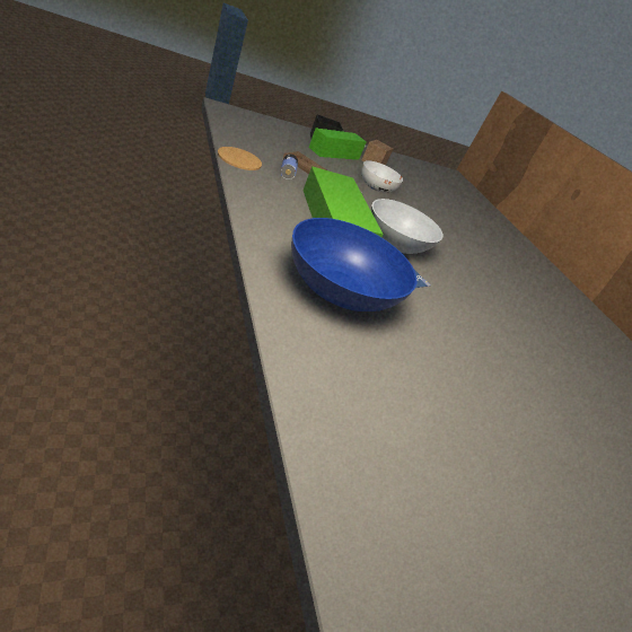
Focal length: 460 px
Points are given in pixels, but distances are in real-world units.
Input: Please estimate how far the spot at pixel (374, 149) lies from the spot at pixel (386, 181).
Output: roughly 18.6 centimetres
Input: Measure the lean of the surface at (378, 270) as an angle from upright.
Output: roughly 43 deg
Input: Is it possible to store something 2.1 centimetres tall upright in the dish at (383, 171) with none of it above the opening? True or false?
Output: true
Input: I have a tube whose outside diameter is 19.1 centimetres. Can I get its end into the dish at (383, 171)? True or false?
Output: false
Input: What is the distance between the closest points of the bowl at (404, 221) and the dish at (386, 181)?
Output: roughly 14.9 centimetres
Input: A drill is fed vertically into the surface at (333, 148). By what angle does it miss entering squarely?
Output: roughly 90 deg
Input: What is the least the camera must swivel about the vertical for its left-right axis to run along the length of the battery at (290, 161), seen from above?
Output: roughly 88 deg
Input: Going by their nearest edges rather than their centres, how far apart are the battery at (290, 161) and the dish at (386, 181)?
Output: roughly 17.4 centimetres
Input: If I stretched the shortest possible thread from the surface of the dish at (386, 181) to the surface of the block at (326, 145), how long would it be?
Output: roughly 8.4 centimetres
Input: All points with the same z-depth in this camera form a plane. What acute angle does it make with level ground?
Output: roughly 54 deg
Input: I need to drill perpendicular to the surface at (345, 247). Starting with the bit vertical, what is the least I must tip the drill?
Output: roughly 50 deg
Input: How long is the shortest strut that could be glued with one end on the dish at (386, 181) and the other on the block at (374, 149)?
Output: roughly 6.8 centimetres
